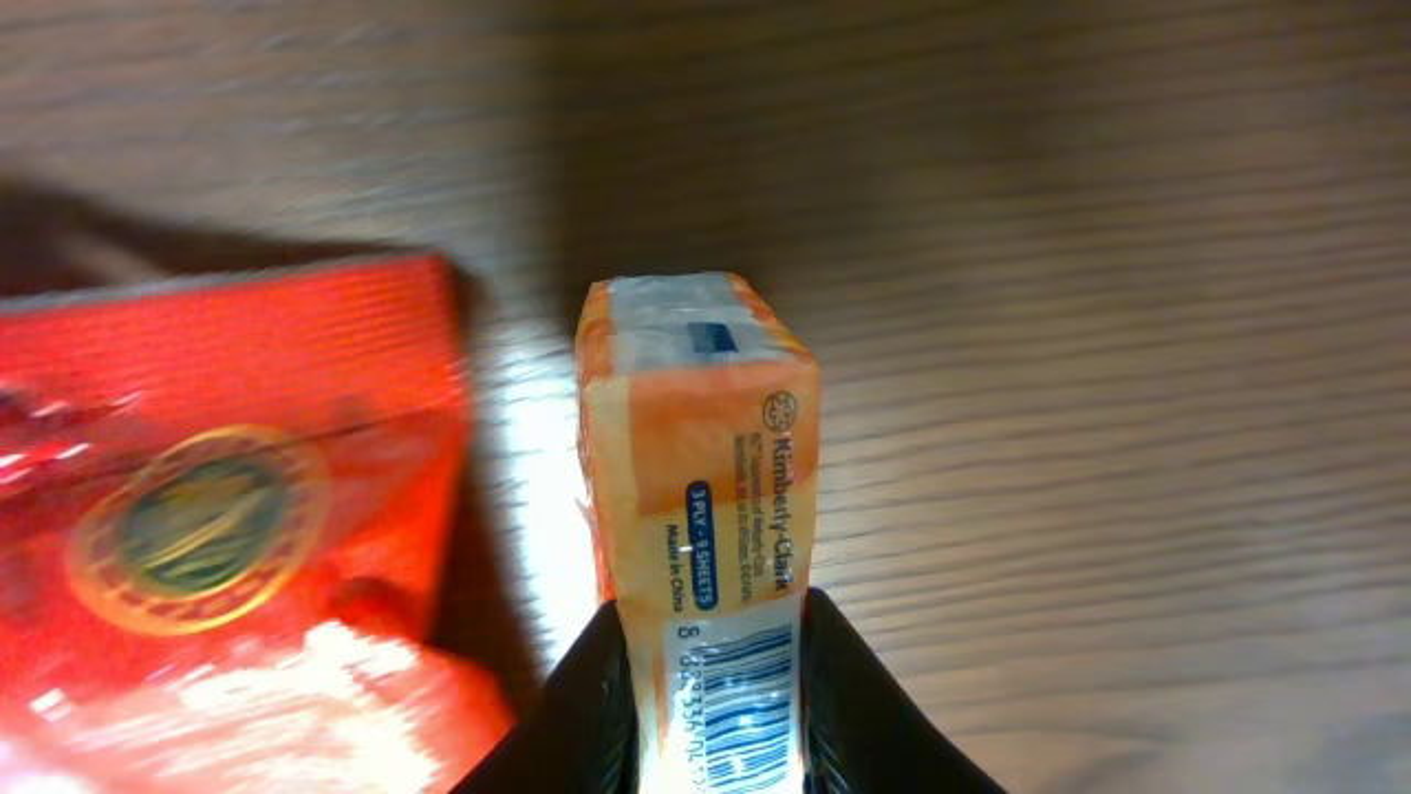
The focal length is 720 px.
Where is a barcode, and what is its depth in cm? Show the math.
Location: (746, 664)
Edge pixels: (701, 715), (789, 706)
Size in pixels = √((789 - 701)² + (715 - 706)²) = 88 px
Real size ≈ 1.0 cm
Depth = focal length · real size / size in pixels = 720 · 1.0 / 88 = 8.2 cm
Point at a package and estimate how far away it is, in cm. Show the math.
Location: (697, 376)
Edge pixels: (598, 533), (812, 533)
Size in pixels = 812 - 598 = 214 px
Real size ≈ 2.3 cm
Depth = focal length · real size / size in pixels = 720 · 2.3 / 214 = 7.7 cm
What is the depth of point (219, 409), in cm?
10.0
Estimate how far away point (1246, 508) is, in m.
0.148
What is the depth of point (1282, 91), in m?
0.119
